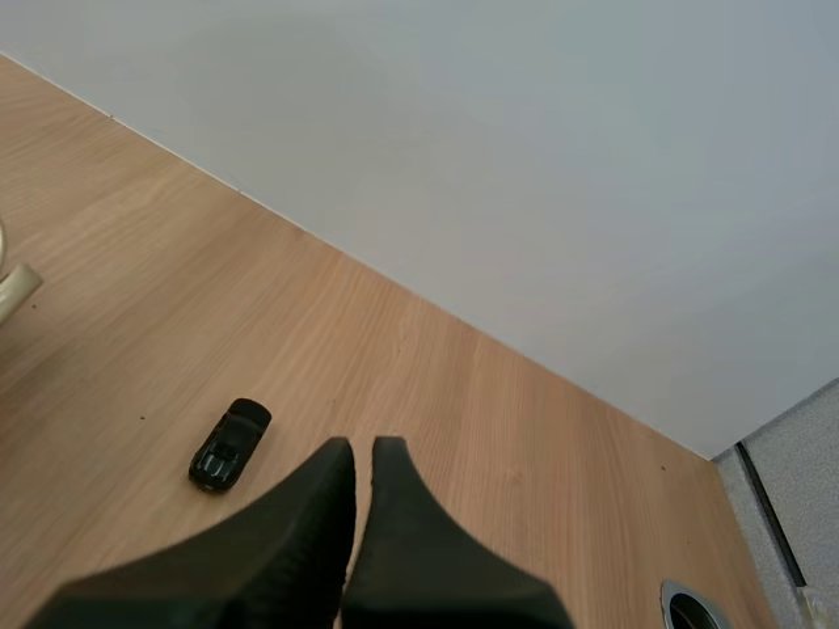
<question>Estimate the black car near (216, 465)'s real width, not how big it looks in the image. Roughly is fine. Say it as you would aloud.</question>
<answer>three centimetres</answer>
<question>Distance of the black car near (216, 465) from the lens? Roughly is fine. Say it as you would aloud.</question>
<answer>twenty-nine centimetres</answer>
